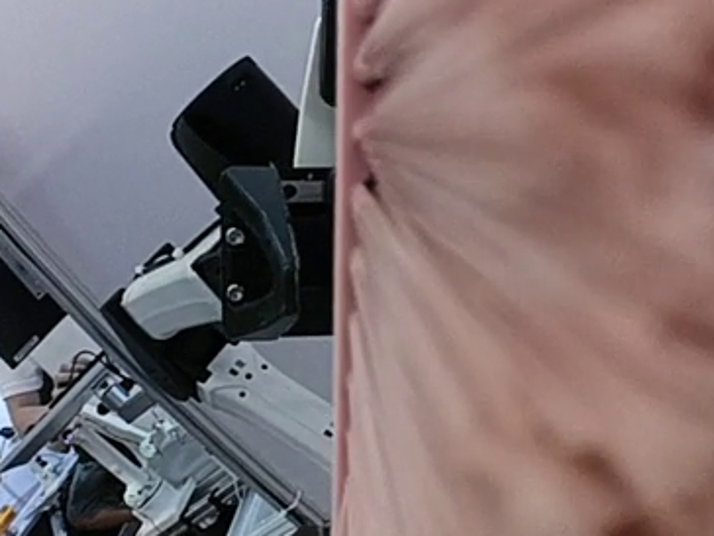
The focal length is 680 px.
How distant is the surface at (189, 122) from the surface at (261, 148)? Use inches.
1.6

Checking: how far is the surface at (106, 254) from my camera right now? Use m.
0.789

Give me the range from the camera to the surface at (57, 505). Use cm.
339.3

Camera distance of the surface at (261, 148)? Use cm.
33.8

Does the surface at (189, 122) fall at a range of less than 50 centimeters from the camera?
Yes.

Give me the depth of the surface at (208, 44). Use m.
0.677

